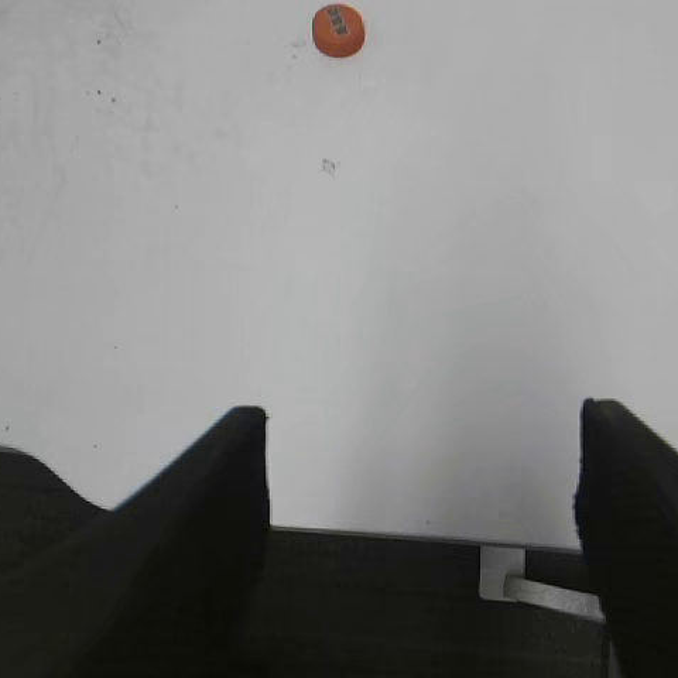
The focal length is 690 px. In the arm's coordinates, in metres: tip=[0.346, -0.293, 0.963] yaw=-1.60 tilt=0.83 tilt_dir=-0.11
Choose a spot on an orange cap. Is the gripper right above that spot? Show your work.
Orange cap: at (338, 28)
Where the gripper would land: (383, 547)
Gap right in the image ≈ -0.028 m
Gap up in the image ≈ 0.272 m
Image right, in the arm's axes = (cos(yaw), sin(yaw)) = (cos(-1.60), sin(-1.60)) = (-0.029, -1.000)
Image up, in the arm's axes = (-sin(yaw), cos(yaw)) = (1.000, -0.029)
Move = gap right × image right + gap up × image up = -0.028 × (-0.029, -1.000) + 0.272 × (1.000, -0.029) = (0.273, 0.020) m
Goal = tip + move = (0.346, -0.293) + (0.273, 0.020) = (0.619, -0.273) m
Distance to move = √(0.273² + 0.020²) = 0.274 m
Lined up (within 0.02 m)? 0.274 ≥ 0.02, so no
